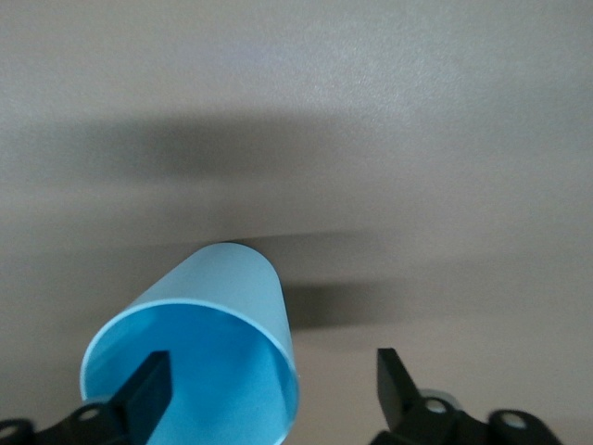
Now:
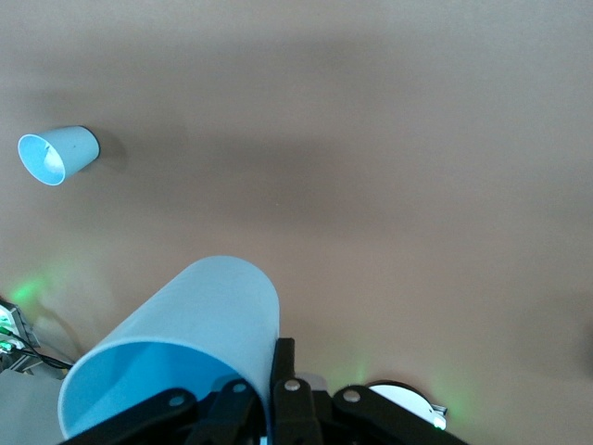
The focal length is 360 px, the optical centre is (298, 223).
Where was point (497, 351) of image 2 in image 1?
out of view
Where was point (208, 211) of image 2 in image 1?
out of view
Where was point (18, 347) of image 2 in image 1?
out of view
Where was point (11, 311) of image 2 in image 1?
out of view
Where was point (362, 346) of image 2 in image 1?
out of view
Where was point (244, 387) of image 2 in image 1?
on the gripper
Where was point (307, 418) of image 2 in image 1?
on the gripper
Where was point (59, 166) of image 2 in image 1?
out of view
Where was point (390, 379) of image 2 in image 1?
out of view
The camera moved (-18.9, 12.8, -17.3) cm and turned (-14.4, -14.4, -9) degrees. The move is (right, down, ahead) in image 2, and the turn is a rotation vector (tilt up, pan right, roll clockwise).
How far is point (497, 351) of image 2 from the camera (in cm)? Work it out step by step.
Match in image 1: out of view, so can't triangulate
Depth: about 56.2 cm
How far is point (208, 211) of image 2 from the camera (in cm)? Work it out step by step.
Match in image 1: out of view, so can't triangulate
Depth: about 58.2 cm
